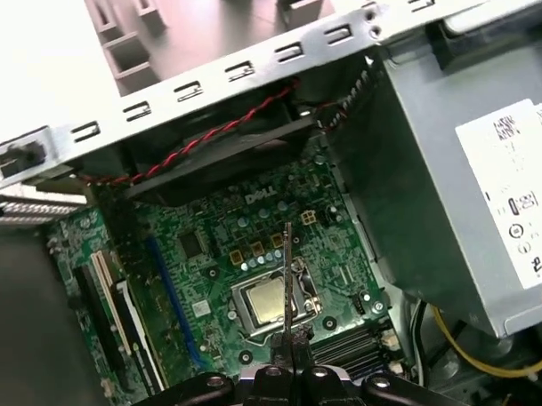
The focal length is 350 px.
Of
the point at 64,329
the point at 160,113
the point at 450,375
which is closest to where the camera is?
the point at 160,113

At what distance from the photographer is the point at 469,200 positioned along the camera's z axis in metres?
0.157

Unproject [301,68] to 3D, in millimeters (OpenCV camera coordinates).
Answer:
(12, -55, 145)

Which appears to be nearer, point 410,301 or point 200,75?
point 200,75

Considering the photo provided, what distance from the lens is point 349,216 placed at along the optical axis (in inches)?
11.78

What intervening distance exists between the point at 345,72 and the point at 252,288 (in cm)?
18.2

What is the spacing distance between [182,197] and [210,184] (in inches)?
0.83

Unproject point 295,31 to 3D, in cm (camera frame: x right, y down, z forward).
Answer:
(1.0, -7.0, 14.4)

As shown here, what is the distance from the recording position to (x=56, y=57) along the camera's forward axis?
0.317 metres

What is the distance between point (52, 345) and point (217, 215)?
0.155 meters

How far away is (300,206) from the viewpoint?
0.297 metres

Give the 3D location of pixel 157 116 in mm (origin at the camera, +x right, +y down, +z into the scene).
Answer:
(-46, -35, 141)

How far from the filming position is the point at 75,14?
0.319 metres

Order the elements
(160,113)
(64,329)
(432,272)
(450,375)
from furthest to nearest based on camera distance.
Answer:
1. (450,375)
2. (64,329)
3. (432,272)
4. (160,113)

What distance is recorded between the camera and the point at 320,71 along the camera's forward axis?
158mm

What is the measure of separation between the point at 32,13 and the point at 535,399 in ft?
1.711

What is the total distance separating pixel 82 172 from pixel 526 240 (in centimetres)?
20.5

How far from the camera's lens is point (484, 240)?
6.13 inches

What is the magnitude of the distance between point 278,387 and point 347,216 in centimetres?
20.8

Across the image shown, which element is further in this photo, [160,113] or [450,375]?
[450,375]

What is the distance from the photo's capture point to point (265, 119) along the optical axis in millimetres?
157

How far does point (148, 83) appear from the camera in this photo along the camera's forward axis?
0.293 metres

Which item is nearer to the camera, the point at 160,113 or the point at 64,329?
the point at 160,113
